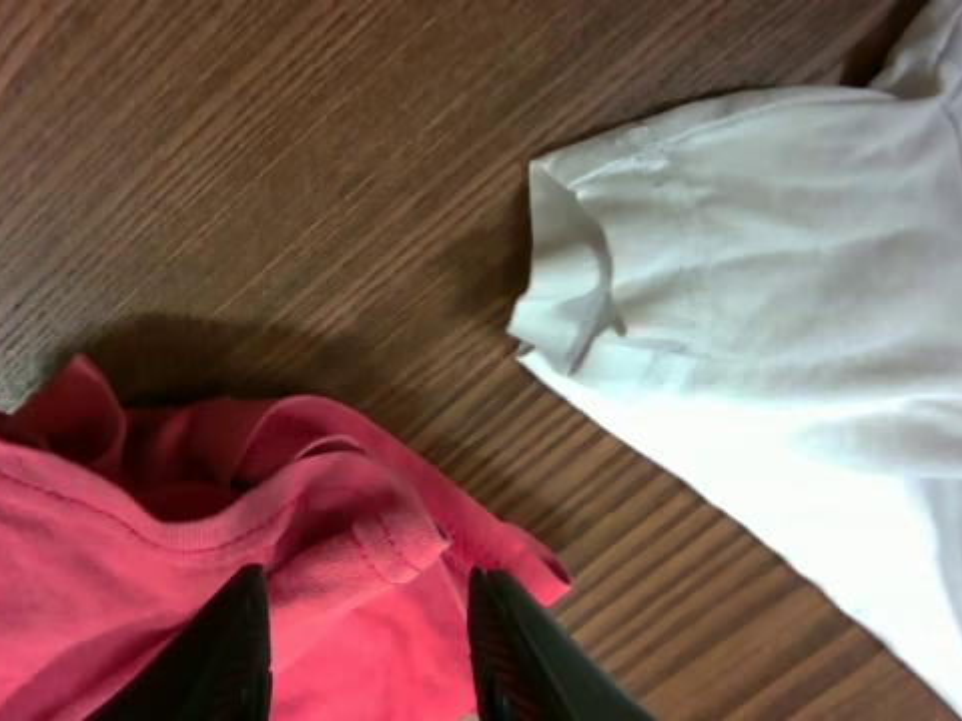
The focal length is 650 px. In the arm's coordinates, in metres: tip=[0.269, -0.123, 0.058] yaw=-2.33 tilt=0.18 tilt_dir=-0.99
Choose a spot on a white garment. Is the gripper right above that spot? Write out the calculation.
White garment: pixel (776, 307)
Spot straight below the gripper: (377, 477)
Gap right in the picture ~ 0.088 m
Gap up in the picture ~ 0.034 m
Picture right, in the arm's axes = (cos(yaw), sin(yaw)) = (cos(-2.33), sin(-2.33)) = (-0.688, -0.725)
Picture up, in the arm's axes = (-sin(yaw), cos(yaw)) = (0.725, -0.688)
Move = gap right * picture right + gap up * picture up = 0.088 * (-0.688, -0.725) + 0.034 * (0.725, -0.688) = (-0.036, -0.087) m
New position = tip + move = (0.269, -0.123) + (-0.036, -0.087) = (0.233, -0.210) m
Distance to move = sqrt((-0.036)**2 + (-0.087)**2) = 0.094 m
Lined up (within 0.02 m)? 0.094 >= 0.02, so no
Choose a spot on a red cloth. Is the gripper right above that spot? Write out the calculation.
Red cloth: pixel (113, 503)
Spot straight below the gripper: (377, 477)
Gap right in the picture ~ -0.052 m
Gap up in the picture ~ -0.003 m
Picture right, in the arm's axes = (cos(yaw), sin(yaw)) = (cos(-2.33), sin(-2.33)) = (-0.688, -0.725)
Picture up, in the arm's axes = (-sin(yaw), cos(yaw)) = (0.725, -0.688)
Move = gap right * picture right + gap up * picture up = -0.052 * (-0.688, -0.725) + (-0.003) * (0.725, -0.688) = (0.034, 0.040) m
New position = tip + move = (0.269, -0.123) + (0.034, 0.040) = (0.303, -0.083) m
Distance to move = sqrt(0.034**2 + 0.040**2) = 0.052 m
Lined up (within 0.02 m)? 0.052 >= 0.02, so no
